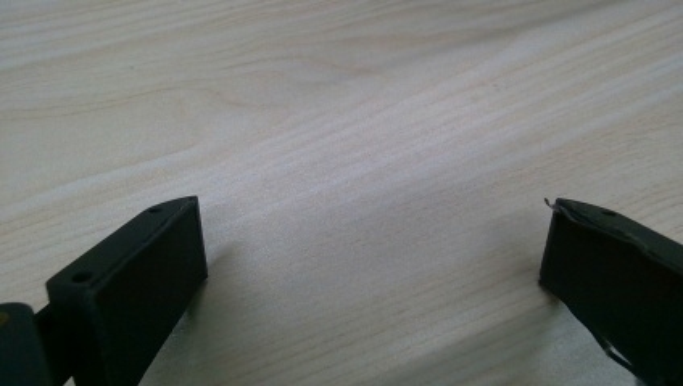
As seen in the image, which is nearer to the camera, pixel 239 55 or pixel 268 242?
pixel 268 242

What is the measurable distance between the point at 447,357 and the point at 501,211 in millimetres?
47

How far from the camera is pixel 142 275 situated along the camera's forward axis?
6.5 centimetres

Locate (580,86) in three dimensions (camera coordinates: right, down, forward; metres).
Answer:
(0.090, -0.041, 0.131)

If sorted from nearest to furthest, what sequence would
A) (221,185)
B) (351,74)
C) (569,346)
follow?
1. (569,346)
2. (221,185)
3. (351,74)

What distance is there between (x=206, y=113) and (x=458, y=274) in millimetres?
100

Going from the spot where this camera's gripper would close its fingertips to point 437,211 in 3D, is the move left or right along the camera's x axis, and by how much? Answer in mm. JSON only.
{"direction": "right", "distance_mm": 20}

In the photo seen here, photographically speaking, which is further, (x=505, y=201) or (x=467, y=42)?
(x=467, y=42)

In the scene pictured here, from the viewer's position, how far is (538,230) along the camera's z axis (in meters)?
0.106

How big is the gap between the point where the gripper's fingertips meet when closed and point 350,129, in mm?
32

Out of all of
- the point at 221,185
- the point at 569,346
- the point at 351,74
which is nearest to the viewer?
the point at 569,346

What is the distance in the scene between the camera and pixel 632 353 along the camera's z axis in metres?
0.064

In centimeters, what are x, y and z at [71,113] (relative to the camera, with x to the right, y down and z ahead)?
(-9.7, -2.9, 12.5)

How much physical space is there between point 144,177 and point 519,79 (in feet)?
0.455

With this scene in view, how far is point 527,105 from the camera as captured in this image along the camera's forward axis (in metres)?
0.127

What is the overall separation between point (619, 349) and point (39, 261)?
0.480ft

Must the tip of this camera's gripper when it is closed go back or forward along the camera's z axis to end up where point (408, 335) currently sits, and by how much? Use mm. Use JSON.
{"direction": "back", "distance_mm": 20}

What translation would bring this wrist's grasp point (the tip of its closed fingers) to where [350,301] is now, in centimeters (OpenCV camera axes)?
(-0.7, 2.3, -1.7)

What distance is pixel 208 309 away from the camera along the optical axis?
96 mm

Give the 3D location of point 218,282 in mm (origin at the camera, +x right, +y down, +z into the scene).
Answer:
(-35, 25, 99)

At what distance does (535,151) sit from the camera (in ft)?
0.387

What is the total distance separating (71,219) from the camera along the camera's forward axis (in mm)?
107

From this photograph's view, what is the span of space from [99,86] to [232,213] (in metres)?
0.077

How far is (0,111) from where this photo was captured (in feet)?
0.411

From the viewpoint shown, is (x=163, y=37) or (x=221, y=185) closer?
(x=221, y=185)

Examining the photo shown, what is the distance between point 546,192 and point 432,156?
38mm

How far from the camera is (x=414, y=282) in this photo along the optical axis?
0.099 m
